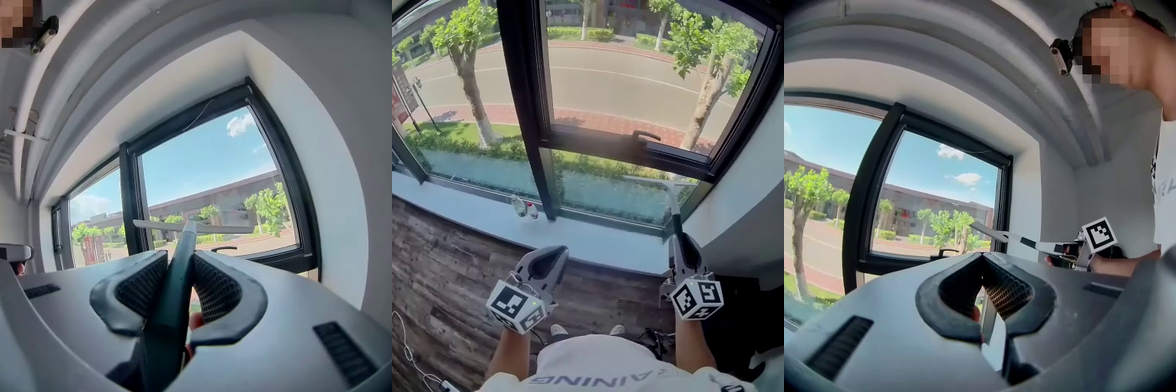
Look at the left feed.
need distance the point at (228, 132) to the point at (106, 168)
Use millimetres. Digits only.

1080

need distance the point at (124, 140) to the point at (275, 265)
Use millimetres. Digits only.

1161

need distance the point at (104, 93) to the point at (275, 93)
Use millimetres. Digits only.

965

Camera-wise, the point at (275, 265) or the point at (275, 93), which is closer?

point at (275, 93)

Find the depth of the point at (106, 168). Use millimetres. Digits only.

996

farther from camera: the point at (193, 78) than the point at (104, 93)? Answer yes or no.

no

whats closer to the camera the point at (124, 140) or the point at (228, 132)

point at (228, 132)

